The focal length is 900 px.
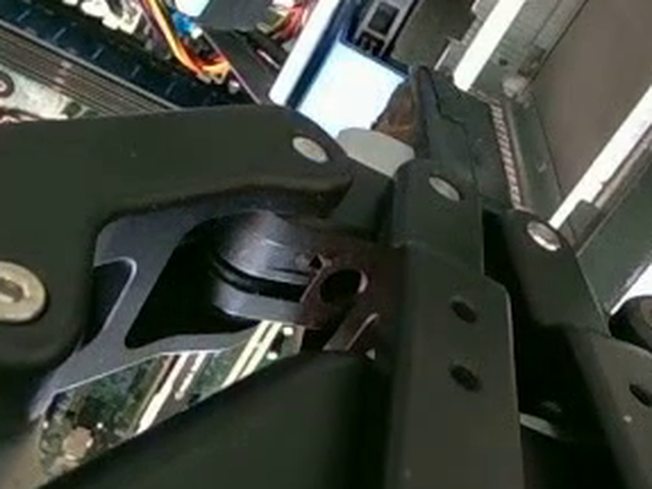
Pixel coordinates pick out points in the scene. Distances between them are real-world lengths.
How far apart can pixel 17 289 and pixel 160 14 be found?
0.844 feet

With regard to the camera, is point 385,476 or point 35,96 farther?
point 35,96

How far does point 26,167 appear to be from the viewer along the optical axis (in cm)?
8.7

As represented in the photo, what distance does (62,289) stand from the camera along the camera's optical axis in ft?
0.253

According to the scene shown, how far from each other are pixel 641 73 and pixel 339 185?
0.187m

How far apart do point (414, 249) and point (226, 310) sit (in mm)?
27

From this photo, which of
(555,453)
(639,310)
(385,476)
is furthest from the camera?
(639,310)

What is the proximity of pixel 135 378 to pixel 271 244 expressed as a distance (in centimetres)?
38.2

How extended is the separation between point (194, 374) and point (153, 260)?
0.288 meters

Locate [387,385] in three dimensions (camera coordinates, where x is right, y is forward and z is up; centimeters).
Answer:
(0.6, 8.2, -1.3)

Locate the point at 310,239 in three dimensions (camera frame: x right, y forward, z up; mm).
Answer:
(-2, 111, 1)

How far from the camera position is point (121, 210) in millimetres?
89

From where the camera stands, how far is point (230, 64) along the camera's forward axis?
30.6 cm

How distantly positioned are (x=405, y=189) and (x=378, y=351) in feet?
0.105

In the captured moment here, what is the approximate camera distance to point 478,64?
0.728 ft

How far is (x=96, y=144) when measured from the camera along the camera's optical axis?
0.095 metres

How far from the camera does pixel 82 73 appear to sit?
37.4 cm

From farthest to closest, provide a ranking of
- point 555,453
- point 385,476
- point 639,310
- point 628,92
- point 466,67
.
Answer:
1. point 628,92
2. point 466,67
3. point 639,310
4. point 555,453
5. point 385,476

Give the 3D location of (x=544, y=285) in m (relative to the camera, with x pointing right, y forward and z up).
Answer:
(0.028, 0.116, -0.005)

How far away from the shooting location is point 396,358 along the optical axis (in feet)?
0.272

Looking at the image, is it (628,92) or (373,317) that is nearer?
(373,317)

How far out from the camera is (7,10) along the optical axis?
34.8cm

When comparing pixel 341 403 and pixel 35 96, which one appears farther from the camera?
pixel 35 96
